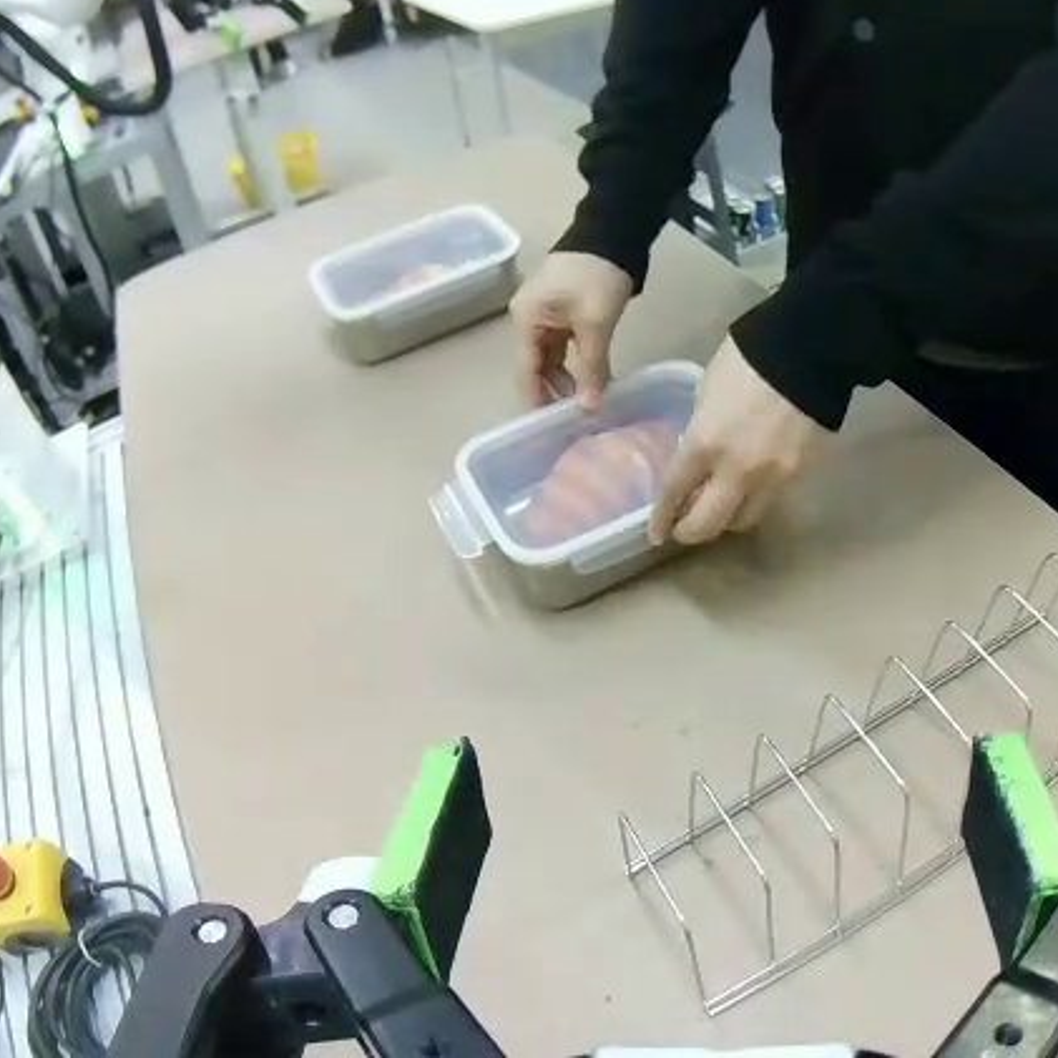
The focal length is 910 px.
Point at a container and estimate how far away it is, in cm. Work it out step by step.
Position in the image: (443, 297)
Opposite edges: (329, 318), (519, 243)
Apparent size = sqrt((519 - 329)^2 + (318 - 243)^2) = 204 px
Actual size: about 18.6 cm
Depth = focal length * actual size / apparent size = 910 * 18.6 / 204 = 83.0 cm
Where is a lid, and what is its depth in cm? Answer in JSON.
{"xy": [554, 486], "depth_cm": 61.4}
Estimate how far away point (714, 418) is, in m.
0.518
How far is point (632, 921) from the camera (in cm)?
42.5
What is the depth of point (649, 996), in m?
0.394
